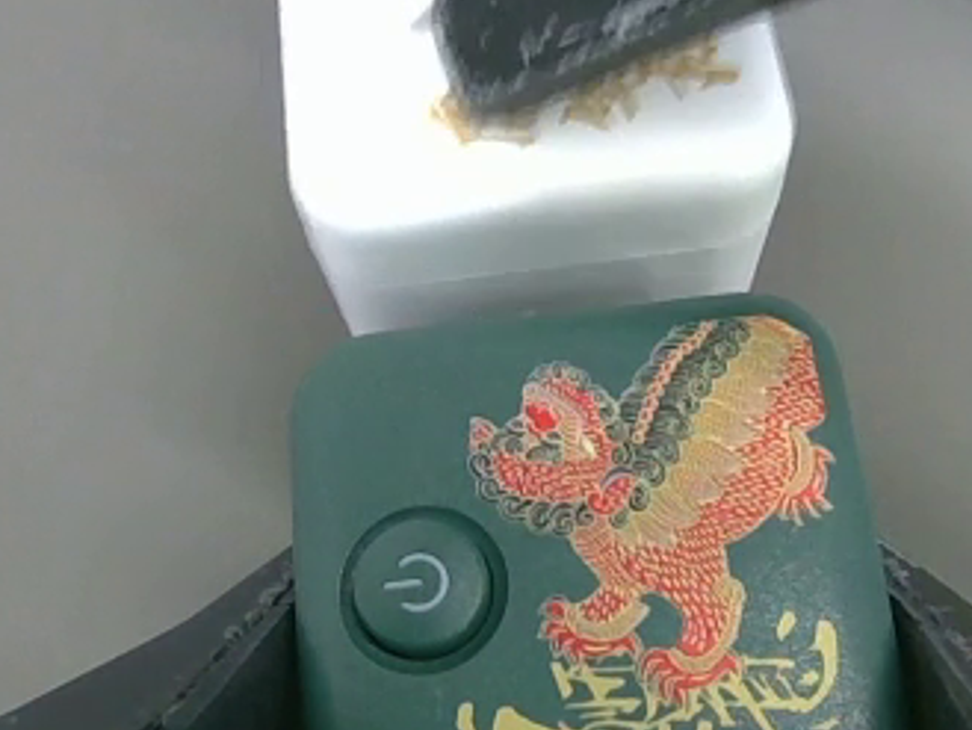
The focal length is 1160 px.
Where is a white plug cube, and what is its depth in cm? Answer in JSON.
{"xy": [630, 190], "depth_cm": 12.6}
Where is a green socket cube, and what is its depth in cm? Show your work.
Pixel: (598, 651)
Opposite edges: (301, 638), (878, 565)
Size in pixels = sqrt((878 - 301)^2 + (638 - 565)^2) = 582 px
Physical size ≈ 5.5 cm
Depth = focal length * physical size / size in pixels = 1160 * 5.5 / 582 = 11.0 cm
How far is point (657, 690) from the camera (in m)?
0.104
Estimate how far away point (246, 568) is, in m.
0.196
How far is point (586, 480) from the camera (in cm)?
11.0
